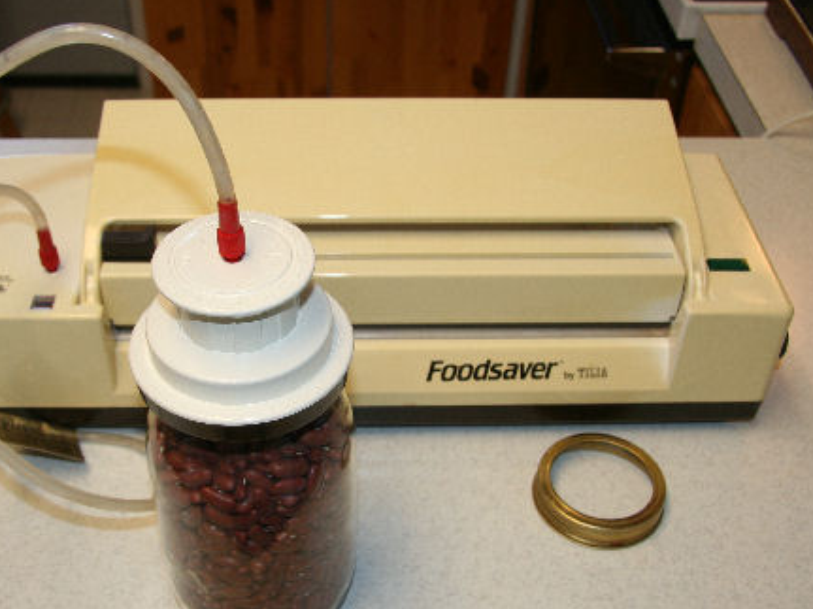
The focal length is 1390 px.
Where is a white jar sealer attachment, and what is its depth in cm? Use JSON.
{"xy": [238, 332], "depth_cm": 60.8}
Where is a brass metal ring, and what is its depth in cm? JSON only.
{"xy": [591, 523], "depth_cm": 74.7}
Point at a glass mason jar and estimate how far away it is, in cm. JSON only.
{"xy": [257, 523], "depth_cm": 65.4}
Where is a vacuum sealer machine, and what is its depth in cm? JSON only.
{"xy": [398, 251], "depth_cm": 77.1}
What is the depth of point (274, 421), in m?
0.610
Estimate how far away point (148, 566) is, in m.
0.744
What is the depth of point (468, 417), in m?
0.815
